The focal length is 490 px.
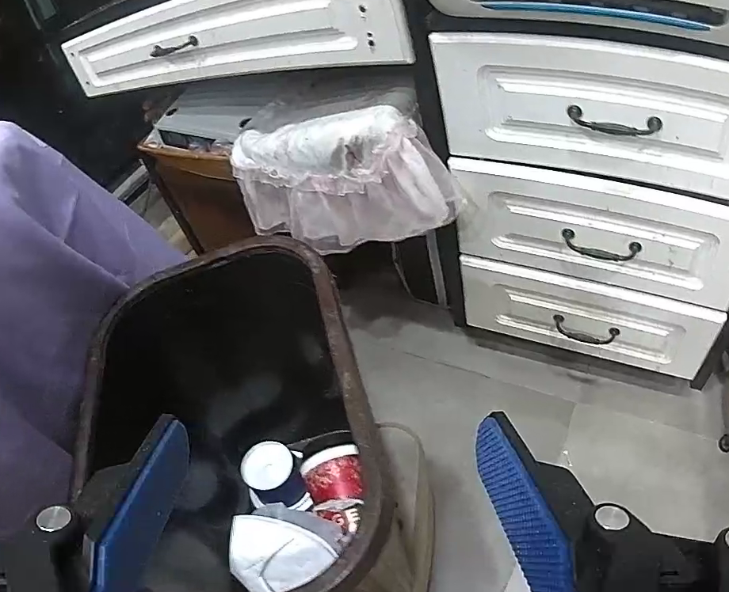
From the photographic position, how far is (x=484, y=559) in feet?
2.115

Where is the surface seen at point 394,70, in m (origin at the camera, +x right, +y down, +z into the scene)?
(0.049, -0.343, 0.683)

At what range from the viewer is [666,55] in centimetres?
37.4

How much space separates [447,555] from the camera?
2.176 feet

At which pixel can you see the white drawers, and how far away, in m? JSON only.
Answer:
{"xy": [607, 225], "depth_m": 0.561}

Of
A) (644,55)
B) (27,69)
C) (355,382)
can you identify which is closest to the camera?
(355,382)

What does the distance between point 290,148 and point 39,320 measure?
0.478 metres

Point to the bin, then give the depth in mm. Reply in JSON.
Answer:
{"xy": [352, 385], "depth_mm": 289}

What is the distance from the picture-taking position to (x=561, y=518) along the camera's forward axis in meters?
0.077

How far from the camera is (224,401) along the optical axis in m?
0.505

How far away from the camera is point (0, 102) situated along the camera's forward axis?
128.7 cm

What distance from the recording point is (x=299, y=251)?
1.251 ft

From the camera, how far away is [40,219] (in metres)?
0.328

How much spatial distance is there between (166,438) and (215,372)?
15.54 inches

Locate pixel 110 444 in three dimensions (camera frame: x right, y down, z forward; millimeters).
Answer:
(-192, 114, 323)

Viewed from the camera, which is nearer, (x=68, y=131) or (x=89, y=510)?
(x=89, y=510)

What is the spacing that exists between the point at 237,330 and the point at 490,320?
0.497 metres

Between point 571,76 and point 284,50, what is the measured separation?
0.375 metres

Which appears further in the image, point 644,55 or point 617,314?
point 617,314
